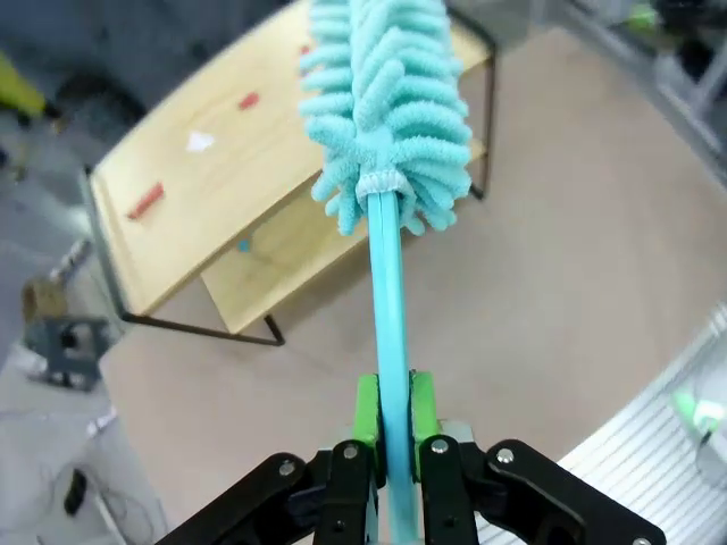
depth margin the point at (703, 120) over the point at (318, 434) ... 76.5 centimetres
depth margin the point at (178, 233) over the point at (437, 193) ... 20.7 centimetres
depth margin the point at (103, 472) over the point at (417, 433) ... 153.0 centimetres
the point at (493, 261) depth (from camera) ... 61.5 centimetres
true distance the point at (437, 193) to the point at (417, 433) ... 7.6 centimetres
